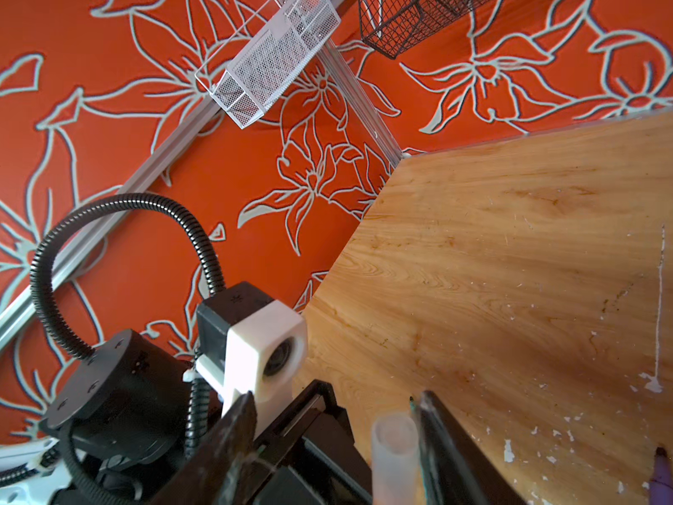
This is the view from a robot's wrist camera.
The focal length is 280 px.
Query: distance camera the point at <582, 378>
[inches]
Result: 11 inches
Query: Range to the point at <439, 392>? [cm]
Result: 37 centimetres
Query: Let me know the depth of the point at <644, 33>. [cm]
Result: 37 centimetres
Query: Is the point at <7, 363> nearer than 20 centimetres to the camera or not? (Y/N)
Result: N
